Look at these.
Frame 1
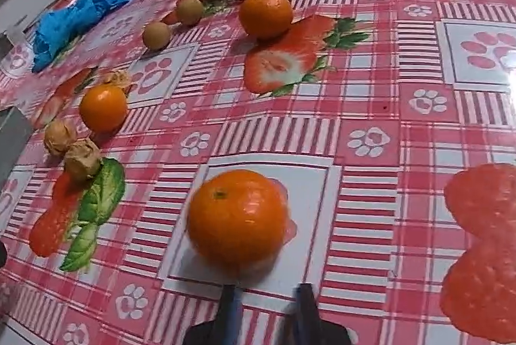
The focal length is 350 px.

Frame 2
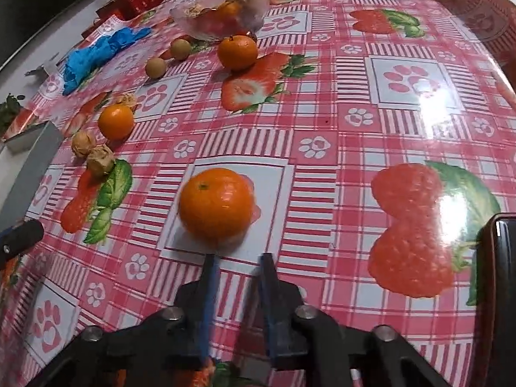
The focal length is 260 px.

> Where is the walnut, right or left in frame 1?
left
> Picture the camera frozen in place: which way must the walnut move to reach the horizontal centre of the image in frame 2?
right
